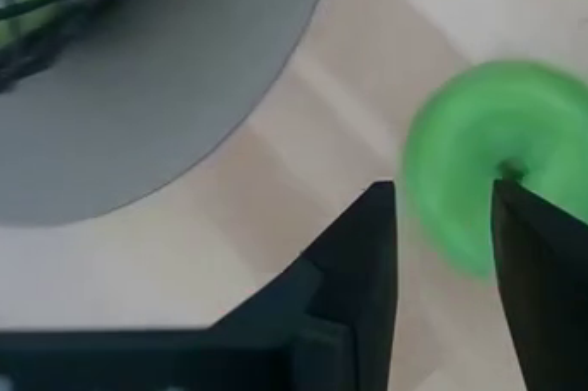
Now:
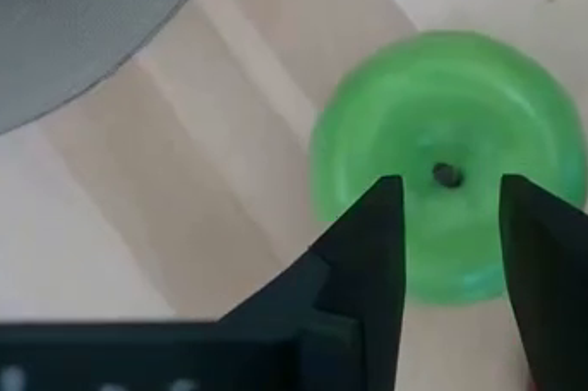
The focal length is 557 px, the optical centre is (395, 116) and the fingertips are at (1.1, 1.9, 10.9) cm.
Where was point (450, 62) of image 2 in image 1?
[501, 85]
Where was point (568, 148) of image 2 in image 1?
out of view
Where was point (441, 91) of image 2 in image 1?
[498, 108]
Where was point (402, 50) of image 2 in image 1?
[461, 81]
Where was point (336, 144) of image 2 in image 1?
[421, 159]
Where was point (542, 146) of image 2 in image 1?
[585, 142]
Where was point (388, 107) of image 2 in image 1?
[457, 126]
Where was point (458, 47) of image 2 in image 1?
[508, 72]
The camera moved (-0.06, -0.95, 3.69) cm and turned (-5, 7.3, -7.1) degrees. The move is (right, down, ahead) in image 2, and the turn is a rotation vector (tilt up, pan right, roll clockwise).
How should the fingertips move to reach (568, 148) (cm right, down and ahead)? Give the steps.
Same point in image 1: out of view, so can't triangulate
Depth by eye: about 14.0 cm
Right of the camera = (x - centre x) * depth / focal length = (568 - 395) * 14.0 / 557 = 4.3 cm
Down from the camera = (y - centre y) * depth / focal length = (148 - 116) * 14.0 / 557 = 0.8 cm
Offset = (right, down, depth) - fingertips = (4.3, 0.8, 14.0) - (1.1, 1.9, 10.9) = (3.2, -1.1, 3.1) cm
If I closed now, would that point be between the fingertips? no
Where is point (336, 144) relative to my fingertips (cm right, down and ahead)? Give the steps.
Same point in image 1: (421, 159)
Lens distortion: small
Without the rotation = (421, 159) rotated by (5, -7.3, 7.1) degrees = (348, 109)
Parallax in y = 109 - 144 = -35 px
Pixels from centre = 109 - 116 = -7 px
Depth = (focal length * move down - pixels from centre * move ahead) / parallax = (557 * (-0.95) - (-7) * 3.69) / (-35) = (-529.15 - (-25.83)) / (-35) = -503.32 / (-35) = 14.4 cm
Right of the camera = (x - centre x) * depth / focal length = (336 - 395) * 14.4 / 557 = -1.5 cm
Down from the camera = (y - centre y) * depth / focal length = (144 - 116) * 14.4 / 557 = 0.7 cm
Offset = (right, down, depth) - fingertips = (-1.5, 0.7, 14.4) - (1.1, 1.9, 10.9) = (-2.6, -1.2, 3.5) cm
If I closed now, would that point be between the fingertips? no
